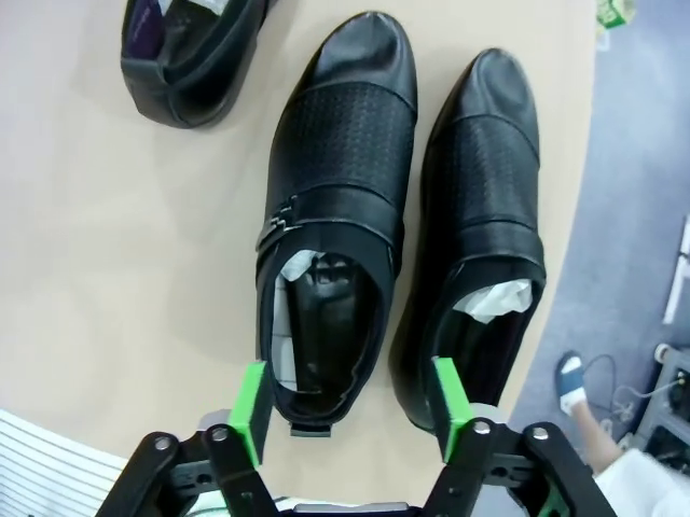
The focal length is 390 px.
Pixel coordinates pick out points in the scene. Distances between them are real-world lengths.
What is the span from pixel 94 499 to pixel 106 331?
0.720 feet

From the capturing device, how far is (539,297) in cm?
20.4

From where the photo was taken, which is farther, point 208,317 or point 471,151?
point 208,317

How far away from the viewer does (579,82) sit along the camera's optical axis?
10.71 inches

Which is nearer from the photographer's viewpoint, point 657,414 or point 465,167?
point 465,167

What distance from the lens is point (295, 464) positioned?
1.025 feet

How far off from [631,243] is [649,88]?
69.5 centimetres

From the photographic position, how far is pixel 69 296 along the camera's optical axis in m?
0.266

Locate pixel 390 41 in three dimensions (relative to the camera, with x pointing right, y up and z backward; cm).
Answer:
(3.0, 14.8, -22.6)

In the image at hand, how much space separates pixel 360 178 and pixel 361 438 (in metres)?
0.224

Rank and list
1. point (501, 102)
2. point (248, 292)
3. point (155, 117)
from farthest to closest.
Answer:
point (248, 292), point (501, 102), point (155, 117)

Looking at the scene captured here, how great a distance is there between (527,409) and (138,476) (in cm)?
160.8

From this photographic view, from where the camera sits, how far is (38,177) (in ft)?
0.805

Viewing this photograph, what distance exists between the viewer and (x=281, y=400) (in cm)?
21.4

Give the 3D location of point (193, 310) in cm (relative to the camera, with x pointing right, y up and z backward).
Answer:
(-11.4, -3.3, -27.9)

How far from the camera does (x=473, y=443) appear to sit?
90 mm

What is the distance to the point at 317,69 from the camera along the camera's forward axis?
227 mm

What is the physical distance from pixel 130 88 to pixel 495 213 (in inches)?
8.46

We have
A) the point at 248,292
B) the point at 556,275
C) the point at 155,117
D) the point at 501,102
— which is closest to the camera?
the point at 155,117

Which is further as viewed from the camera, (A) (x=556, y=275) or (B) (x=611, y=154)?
(B) (x=611, y=154)

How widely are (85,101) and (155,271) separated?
0.492 ft

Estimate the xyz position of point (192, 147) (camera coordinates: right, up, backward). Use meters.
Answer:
(-0.109, 0.086, -0.257)

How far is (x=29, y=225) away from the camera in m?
0.251
